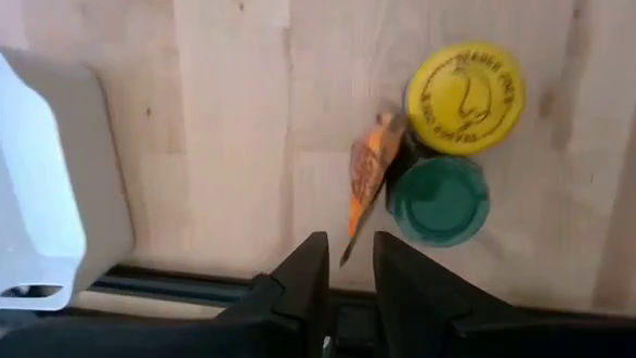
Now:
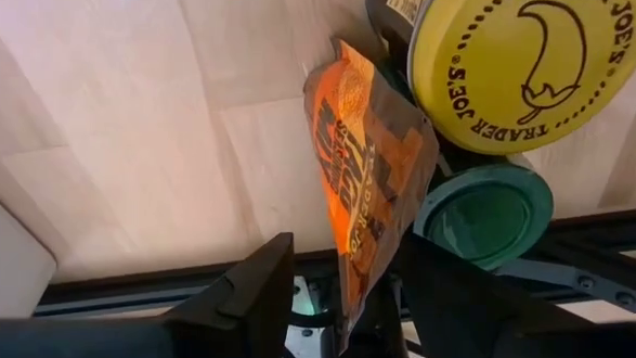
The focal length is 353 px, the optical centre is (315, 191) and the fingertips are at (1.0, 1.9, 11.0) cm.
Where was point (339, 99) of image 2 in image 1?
[371, 137]
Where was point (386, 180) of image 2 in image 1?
[383, 157]
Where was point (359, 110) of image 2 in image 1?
[379, 135]
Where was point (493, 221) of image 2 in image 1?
[450, 202]
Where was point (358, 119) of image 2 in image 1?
[377, 139]
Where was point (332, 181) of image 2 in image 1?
[356, 192]
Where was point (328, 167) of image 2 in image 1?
[356, 183]
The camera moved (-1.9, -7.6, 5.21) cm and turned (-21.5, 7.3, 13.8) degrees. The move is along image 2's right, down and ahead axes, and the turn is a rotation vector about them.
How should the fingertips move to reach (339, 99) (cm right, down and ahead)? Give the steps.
Same point in image 1: (371, 137)
Lens distortion: small
Without the rotation = (371, 137) rotated by (21.5, -7.3, -13.8) degrees = (296, -20)
Disparity in y = -20 - 99 = -119 px
Pixels from centre = -20 - 191 = -211 px
Depth = (focal length * move down - pixels from centre * move ahead) / disparity = (353 * (-7.6) - (-211) * 5.21) / (-119) = (-2682.8 - (-1099.31)) / (-119) = -1583.49 / (-119) = 13.3 cm
Right of the camera = (x - centre x) * depth / focal length = (339 - 315) * 13.3 / 353 = 0.9 cm
Down from the camera = (y - centre y) * depth / focal length = (99 - 191) * 13.3 / 353 = -3.5 cm
From the fingertips = (right, down, depth) - fingertips = (0.9, -3.5, 13.3) - (1.0, 1.9, 11.0) = (-0.1, -5.4, 2.3) cm
Would closing now pinch that exact spot? no
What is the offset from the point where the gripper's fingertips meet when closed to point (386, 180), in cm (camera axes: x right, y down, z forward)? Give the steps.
Same point in image 1: (383, 157)
Lens distortion: small
Without the rotation = (383, 157) rotated by (21.5, -7.3, -13.8) degrees = (314, 2)
Disparity in y = 2 - 180 = -178 px
Pixels from centre = 2 - 191 = -189 px
Depth = (focal length * move down - pixels from centre * move ahead) / disparity = (353 * (-7.6) - (-189) * 5.21) / (-178) = (-2682.8 - (-984.69)) / (-178) = -1698.11 / (-178) = 9.5 cm
Right of the camera = (x - centre x) * depth / focal length = (386 - 315) * 9.5 / 353 = 1.9 cm
Down from the camera = (y - centre y) * depth / focal length = (180 - 191) * 9.5 / 353 = -0.3 cm
From the fingertips = (right, down, depth) - fingertips = (1.9, -0.3, 9.5) - (1.0, 1.9, 11.0) = (0.9, -2.2, -1.5) cm
Would closing now pinch that exact spot? no
